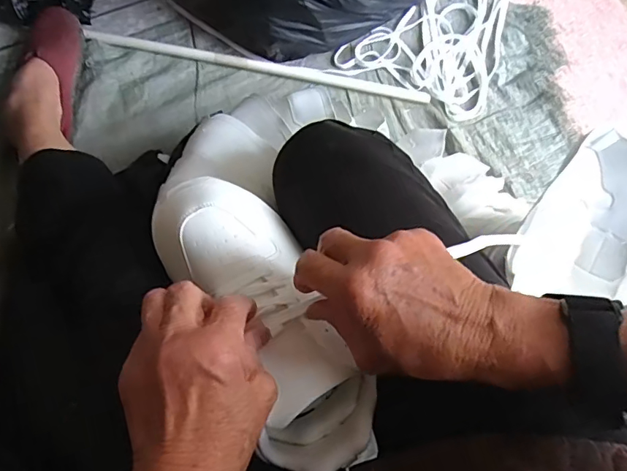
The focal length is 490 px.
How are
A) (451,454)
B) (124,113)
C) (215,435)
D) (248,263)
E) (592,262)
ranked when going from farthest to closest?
(124,113), (592,262), (248,263), (451,454), (215,435)

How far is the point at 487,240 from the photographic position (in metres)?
0.50

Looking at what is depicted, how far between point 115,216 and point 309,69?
1.645 feet

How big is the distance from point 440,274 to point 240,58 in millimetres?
674

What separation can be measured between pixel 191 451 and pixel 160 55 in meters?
0.75

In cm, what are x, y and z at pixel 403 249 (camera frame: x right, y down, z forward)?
(5.2, 0.8, 28.5)

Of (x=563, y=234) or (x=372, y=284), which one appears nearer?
(x=372, y=284)

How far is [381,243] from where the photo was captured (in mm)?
283

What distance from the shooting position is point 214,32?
0.85 metres

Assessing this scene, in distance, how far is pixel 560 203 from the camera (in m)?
0.60

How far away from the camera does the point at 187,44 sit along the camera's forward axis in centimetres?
84.7

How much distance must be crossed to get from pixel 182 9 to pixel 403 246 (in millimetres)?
745

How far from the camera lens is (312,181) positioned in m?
0.44

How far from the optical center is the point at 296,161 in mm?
448

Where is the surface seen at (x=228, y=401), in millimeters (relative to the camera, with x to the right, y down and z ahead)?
(-46, 90, 265)

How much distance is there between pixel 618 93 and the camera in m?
0.89

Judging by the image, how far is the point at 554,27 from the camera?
0.89 metres

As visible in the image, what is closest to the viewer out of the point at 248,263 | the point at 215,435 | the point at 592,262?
the point at 215,435

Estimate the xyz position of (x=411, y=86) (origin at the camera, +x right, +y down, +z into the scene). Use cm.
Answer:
(16.9, -25.6, 84.8)

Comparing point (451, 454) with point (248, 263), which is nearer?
point (451, 454)

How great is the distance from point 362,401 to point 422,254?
15.8cm

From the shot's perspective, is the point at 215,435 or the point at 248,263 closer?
the point at 215,435

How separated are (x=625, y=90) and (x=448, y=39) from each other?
33.8 centimetres
